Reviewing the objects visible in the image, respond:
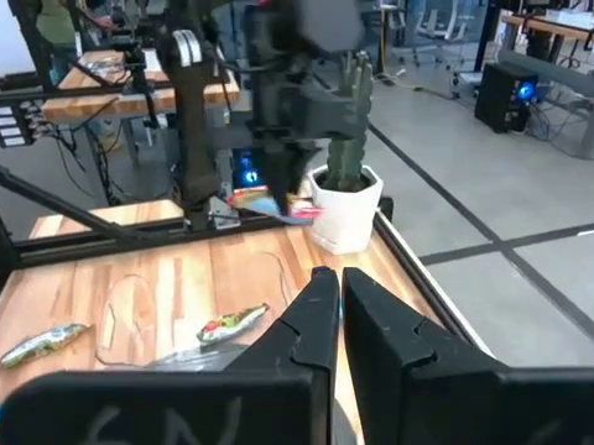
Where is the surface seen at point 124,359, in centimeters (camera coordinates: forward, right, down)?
(61.3, -25.9, 20.5)

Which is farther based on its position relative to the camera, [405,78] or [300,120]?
[405,78]

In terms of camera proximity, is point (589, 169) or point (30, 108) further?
point (589, 169)

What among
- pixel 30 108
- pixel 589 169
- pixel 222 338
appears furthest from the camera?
pixel 589 169

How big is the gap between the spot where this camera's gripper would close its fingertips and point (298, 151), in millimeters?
327

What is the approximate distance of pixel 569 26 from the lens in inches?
112.65

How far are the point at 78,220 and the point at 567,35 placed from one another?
347.3 centimetres

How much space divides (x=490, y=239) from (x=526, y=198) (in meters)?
0.59

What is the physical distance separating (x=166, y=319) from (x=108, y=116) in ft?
4.09

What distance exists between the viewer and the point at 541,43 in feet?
10.82

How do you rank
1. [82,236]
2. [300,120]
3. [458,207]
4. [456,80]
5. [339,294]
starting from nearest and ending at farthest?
[339,294], [300,120], [82,236], [458,207], [456,80]

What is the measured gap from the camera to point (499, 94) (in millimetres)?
3328

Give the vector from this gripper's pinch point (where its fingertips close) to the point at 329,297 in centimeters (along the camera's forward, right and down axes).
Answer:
(-2.4, -0.7, -0.2)

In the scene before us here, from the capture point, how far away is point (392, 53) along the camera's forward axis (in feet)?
16.89

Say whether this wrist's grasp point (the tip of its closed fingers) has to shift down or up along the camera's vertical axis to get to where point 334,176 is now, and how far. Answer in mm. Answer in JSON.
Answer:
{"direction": "up", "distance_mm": 104}

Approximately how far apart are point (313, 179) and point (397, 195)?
1918mm

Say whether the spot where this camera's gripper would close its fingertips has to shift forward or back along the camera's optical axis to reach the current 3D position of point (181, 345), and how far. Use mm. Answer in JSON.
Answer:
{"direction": "forward", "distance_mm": 522}

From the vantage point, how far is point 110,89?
5.530 feet

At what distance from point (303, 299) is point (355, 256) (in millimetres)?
723

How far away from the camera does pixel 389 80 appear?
465.9cm

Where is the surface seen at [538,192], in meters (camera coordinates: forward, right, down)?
(2.592, 1.597, -0.200)

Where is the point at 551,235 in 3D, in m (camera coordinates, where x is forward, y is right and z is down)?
(2.212, 1.433, 0.073)

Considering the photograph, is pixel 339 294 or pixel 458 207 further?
pixel 458 207

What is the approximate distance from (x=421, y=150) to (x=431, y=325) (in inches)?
128.62

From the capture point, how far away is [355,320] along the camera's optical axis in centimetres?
8.8

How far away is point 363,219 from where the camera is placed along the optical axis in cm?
76.4

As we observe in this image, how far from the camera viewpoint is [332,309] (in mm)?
79
